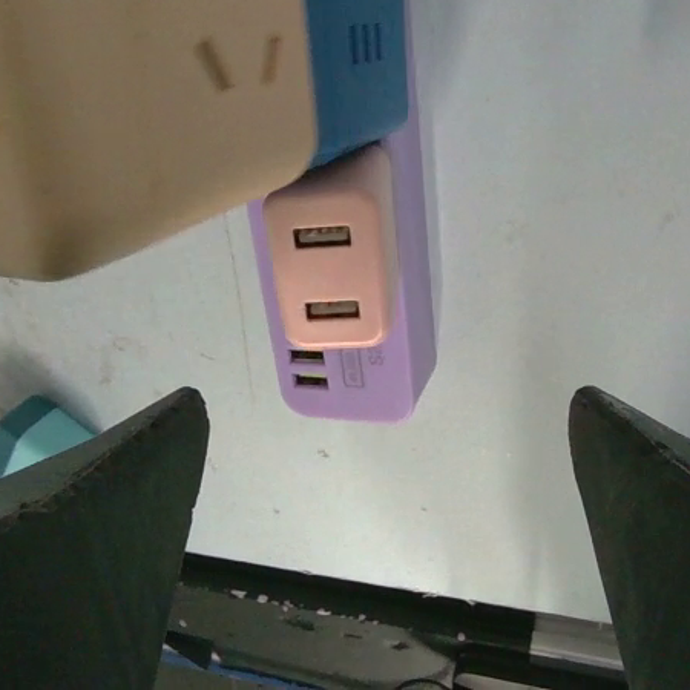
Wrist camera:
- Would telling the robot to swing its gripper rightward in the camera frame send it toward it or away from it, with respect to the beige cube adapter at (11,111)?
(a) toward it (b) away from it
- b
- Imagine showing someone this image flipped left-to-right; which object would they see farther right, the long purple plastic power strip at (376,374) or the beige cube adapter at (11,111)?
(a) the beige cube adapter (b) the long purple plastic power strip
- a
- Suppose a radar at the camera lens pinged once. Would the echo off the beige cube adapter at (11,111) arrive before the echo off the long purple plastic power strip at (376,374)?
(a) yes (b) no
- a
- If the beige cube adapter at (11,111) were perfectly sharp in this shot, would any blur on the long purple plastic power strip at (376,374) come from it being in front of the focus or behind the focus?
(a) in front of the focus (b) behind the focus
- b
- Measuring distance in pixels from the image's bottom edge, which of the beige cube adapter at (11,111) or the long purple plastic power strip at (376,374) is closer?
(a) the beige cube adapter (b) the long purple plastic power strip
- b
